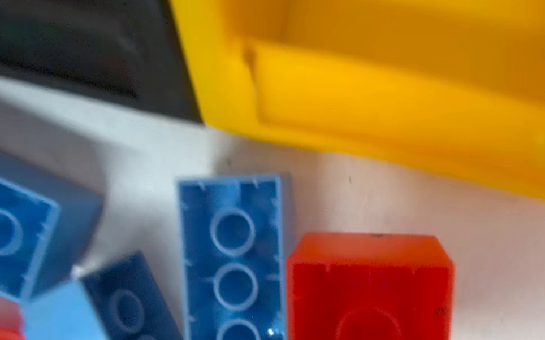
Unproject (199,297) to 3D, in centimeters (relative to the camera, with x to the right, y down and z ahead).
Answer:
(-2.1, 3.7, 12.5)

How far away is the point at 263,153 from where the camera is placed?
0.460 ft

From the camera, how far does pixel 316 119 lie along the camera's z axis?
0.098 metres

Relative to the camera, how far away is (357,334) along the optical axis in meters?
0.071

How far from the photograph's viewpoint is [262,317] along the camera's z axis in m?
0.122

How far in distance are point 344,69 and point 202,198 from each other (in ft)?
0.197

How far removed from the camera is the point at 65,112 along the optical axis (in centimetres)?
15.6

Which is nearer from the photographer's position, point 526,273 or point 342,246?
point 342,246

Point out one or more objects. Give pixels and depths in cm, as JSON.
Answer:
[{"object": "red brick", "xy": [368, 306], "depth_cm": 7.0}, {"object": "yellow container", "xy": [422, 117], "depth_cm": 8.9}, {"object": "blue brick", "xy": [236, 284], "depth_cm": 12.4}]

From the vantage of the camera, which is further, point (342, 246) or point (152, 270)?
point (152, 270)

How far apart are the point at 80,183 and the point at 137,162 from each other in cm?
2.2

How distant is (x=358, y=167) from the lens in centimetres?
13.3

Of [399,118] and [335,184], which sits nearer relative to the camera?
[399,118]

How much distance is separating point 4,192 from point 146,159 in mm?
41

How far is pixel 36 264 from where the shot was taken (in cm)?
13.3

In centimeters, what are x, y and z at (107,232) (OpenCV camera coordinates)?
(-5.7, 2.1, 15.4)

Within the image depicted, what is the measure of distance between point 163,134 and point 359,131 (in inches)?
3.11

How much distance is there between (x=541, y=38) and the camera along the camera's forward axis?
11.5cm
